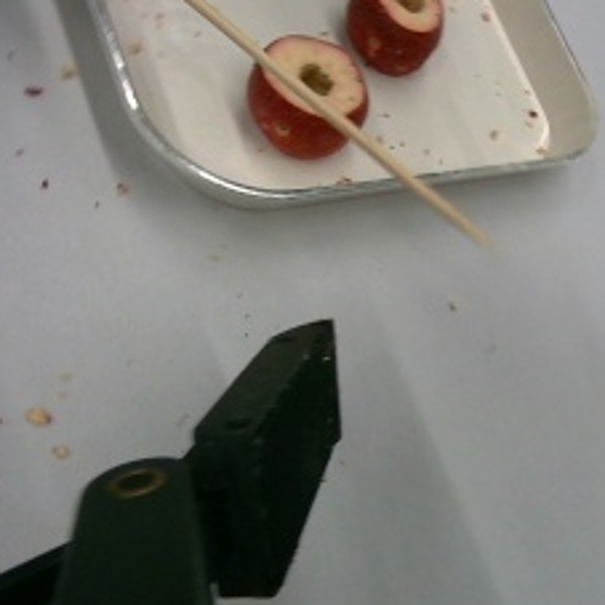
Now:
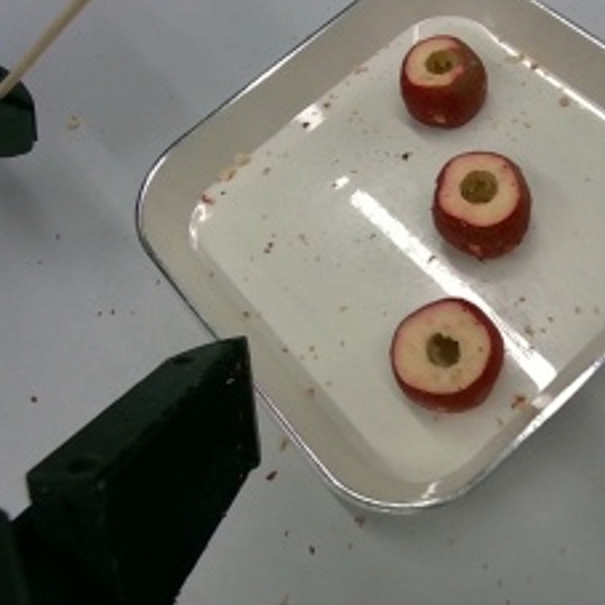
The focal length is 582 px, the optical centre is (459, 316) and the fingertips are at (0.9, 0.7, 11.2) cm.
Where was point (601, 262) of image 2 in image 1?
[459, 134]
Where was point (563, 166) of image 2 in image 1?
[464, 55]
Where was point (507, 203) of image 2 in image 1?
[425, 23]
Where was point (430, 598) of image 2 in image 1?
[167, 293]
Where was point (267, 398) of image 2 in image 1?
[106, 14]
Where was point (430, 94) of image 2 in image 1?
out of view
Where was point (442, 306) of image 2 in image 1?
[333, 49]
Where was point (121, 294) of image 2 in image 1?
out of view
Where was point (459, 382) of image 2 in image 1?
[320, 108]
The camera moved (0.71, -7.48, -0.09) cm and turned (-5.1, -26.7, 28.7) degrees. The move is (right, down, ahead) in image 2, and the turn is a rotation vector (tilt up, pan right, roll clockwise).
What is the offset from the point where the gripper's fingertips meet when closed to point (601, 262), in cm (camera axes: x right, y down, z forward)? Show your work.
In image 1: (459, 134)
Lens distortion: small
Without the rotation = (459, 134) rotated by (5.1, 26.7, -28.7) degrees = (625, 14)
Disparity in y = 14 - 262 = -248 px
Pixels from centre = 14 - 316 = -302 px
Depth = (focal length * move down - pixels from centre * move ahead) / disparity = (582 * (-7.48) - (-302) * (-0.09)) / (-248) = (-4353.36 - 27.18) / (-248) = -4380.54 / (-248) = 17.7 cm
Right of the camera = (x - centre x) * depth / focal length = (601 - 459) * 17.7 / 582 = 4.3 cm
Down from the camera = (y - centre y) * depth / focal length = (262 - 316) * 17.7 / 582 = -1.6 cm
Offset = (right, down, depth) - fingertips = (4.3, -1.6, 17.7) - (0.9, 0.7, 11.2) = (3.4, -2.3, 6.5) cm
Would the fingertips close on that exact spot? no
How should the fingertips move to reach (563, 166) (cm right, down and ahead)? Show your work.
In image 1: (464, 55)
Lens distortion: small
Without the rotation = (464, 55) rotated by (5.1, 26.7, -28.7) degrees = (587, -65)
Disparity in y = -65 - 166 = -231 px
Pixels from centre = -65 - 316 = -381 px
Depth = (focal length * move down - pixels from centre * move ahead) / disparity = (582 * (-7.48) - (-381) * (-0.09)) / (-231) = (-4353.36 - 34.29) / (-231) = -4387.65 / (-231) = 19.0 cm
Right of the camera = (x - centre x) * depth / focal length = (563 - 459) * 19.0 / 582 = 3.4 cm
Down from the camera = (y - centre y) * depth / focal length = (166 - 316) * 19.0 / 582 = -4.9 cm
Offset = (right, down, depth) - fingertips = (3.4, -4.9, 19.0) - (0.9, 0.7, 11.2) = (2.5, -5.6, 7.8) cm
Would the fingertips close on that exact spot? no
